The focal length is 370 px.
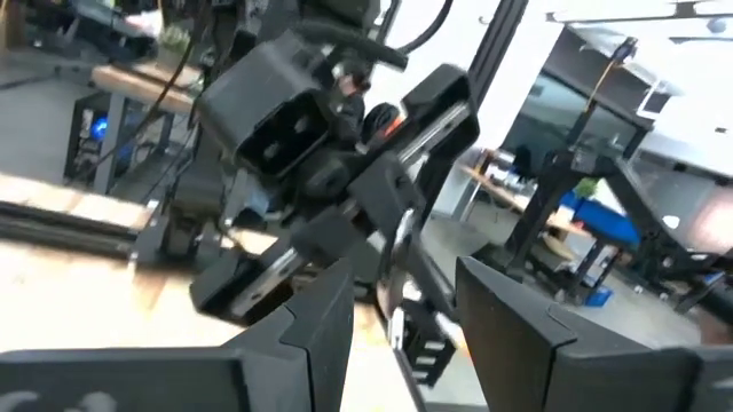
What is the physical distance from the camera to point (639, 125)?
16.806 ft

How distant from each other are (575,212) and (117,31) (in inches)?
197.19

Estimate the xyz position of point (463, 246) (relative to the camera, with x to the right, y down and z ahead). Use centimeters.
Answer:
(112.4, 43.9, 447.0)

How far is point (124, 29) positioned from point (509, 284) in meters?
4.572

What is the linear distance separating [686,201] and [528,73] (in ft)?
9.007

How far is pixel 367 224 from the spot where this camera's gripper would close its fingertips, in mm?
97

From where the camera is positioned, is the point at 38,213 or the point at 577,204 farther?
the point at 577,204

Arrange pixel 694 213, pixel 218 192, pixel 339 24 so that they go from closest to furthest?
pixel 339 24, pixel 218 192, pixel 694 213

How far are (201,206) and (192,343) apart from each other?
7.69 inches

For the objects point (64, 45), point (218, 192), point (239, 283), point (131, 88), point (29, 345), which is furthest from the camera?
point (64, 45)

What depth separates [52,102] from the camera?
10.793ft

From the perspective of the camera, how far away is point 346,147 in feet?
0.682

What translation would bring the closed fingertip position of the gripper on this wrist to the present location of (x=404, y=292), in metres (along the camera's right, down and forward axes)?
(0.009, 0.025, 0.089)

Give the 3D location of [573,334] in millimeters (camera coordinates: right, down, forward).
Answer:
(34, 21, 62)

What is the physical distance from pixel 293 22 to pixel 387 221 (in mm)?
149

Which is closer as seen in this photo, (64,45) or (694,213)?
(64,45)

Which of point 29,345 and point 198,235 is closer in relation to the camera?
point 29,345

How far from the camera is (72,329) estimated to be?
430 millimetres

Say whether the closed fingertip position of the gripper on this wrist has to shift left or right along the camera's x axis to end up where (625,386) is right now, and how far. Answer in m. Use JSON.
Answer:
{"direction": "right", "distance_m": 0.021}

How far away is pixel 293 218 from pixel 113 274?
0.476 metres

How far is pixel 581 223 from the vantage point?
12.939 ft

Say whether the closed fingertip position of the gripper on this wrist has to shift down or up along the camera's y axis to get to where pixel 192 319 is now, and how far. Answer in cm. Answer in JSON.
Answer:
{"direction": "down", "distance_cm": 13.5}

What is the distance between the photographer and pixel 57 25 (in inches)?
145.25

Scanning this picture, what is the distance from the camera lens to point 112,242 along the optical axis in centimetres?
57.7

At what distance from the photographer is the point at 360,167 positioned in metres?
0.208

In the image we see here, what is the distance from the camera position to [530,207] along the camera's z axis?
0.747 m

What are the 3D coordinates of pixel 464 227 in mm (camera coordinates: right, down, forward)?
(1312, 236, 5156)
